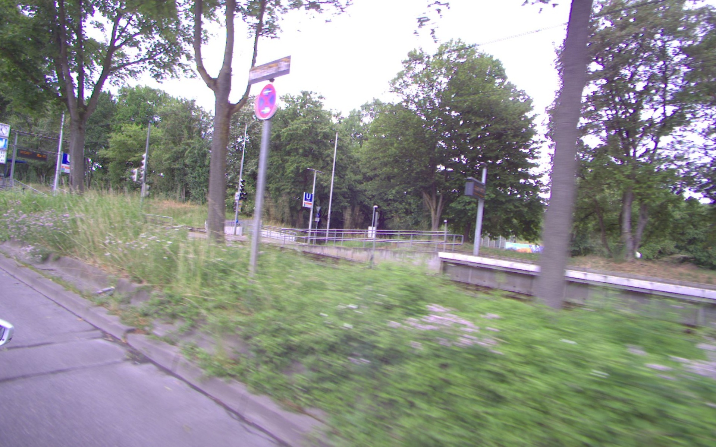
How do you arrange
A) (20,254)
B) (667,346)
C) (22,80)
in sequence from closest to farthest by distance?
(667,346), (20,254), (22,80)

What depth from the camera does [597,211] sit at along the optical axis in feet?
66.2

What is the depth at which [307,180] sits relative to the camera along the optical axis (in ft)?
110

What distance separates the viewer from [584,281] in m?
12.8

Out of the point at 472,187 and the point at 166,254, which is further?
the point at 472,187

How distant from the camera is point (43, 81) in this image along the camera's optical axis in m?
10.8

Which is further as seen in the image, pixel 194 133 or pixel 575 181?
pixel 194 133

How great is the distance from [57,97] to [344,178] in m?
21.7

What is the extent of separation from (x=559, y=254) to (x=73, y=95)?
13549 mm

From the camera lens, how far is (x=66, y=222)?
282 inches

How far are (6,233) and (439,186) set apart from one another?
17.7 metres

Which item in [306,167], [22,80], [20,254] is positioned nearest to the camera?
[20,254]

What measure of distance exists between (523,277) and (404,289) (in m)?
12.6

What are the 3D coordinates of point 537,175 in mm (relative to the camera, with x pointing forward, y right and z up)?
(23684, 11448, 3618)

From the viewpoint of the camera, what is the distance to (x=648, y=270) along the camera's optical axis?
47.9 ft

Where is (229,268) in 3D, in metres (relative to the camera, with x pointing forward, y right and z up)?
(5.02, -1.78, -0.45)

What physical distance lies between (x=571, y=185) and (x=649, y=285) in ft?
34.7

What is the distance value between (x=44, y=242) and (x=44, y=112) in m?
6.35

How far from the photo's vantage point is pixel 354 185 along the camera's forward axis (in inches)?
1210

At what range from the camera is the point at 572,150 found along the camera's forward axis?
12.9ft

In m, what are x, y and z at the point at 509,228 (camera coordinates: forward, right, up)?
(24.79, 10.07, 0.29)

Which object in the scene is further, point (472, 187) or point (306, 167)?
point (306, 167)

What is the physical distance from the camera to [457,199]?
24382 millimetres
